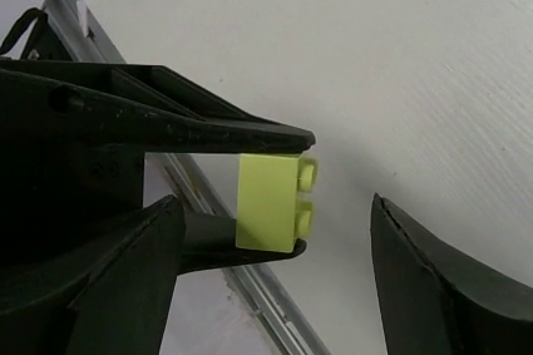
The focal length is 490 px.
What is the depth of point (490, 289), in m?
0.08
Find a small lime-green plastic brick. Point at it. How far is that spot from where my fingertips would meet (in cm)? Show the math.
Where the fingertips would meet: at (276, 207), depth: about 14.9 cm
Small lime-green plastic brick: at (274, 217), depth: about 16.3 cm
Ahead = object depth - fingertip depth = 16.3 - 14.9 = 1.4 cm
Right of the fingertips: about -0.1 cm
Down from the fingertips: about 0.5 cm
Distance = sqrt(ahead^2 + right^2 + down^2) = sqrt(1.4^2 + (-0.1)^2 + 0.5^2) = 1.5 cm
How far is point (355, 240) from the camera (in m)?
0.35
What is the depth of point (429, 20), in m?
0.32
